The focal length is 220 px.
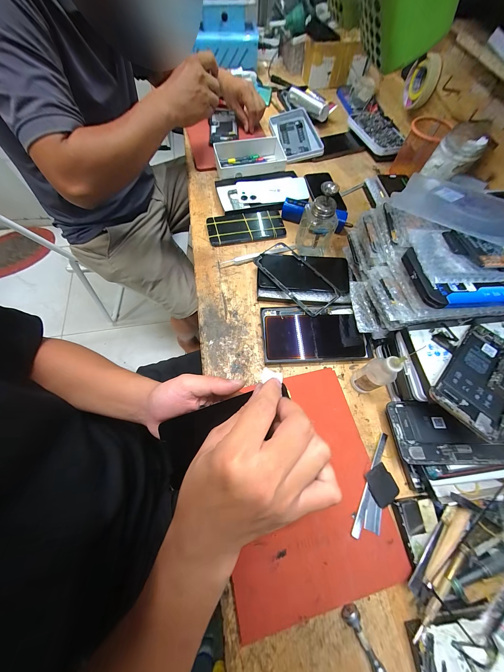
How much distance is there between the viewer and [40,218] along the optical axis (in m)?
1.171

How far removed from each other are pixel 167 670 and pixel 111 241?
0.734m

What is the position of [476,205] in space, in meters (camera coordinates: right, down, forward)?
(0.286, -0.166, 0.283)

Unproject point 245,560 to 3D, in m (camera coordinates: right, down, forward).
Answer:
(-0.008, 0.257, 0.253)

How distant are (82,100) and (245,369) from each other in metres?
0.575

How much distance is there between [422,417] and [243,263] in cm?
37.3

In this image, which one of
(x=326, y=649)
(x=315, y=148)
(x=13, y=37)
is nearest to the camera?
(x=326, y=649)

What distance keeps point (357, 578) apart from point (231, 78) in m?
0.905

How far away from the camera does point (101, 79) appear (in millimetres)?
445

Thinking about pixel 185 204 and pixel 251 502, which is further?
pixel 185 204

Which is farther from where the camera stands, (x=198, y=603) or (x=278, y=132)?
(x=278, y=132)

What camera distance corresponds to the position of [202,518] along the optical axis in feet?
0.512

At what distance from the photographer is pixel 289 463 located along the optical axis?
15.3 centimetres

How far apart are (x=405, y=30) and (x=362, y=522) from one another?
48.0cm

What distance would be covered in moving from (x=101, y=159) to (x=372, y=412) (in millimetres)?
603

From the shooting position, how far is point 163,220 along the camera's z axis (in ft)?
2.244

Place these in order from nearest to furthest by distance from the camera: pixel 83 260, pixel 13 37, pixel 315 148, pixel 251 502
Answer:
pixel 251 502
pixel 13 37
pixel 315 148
pixel 83 260

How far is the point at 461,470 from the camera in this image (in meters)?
0.270

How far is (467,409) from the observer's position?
250 mm

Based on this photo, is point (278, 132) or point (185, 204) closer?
point (278, 132)

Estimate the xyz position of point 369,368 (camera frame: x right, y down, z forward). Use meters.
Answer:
(0.165, 0.046, 0.312)

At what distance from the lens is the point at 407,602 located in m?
0.247

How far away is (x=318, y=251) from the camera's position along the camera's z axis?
42.7cm
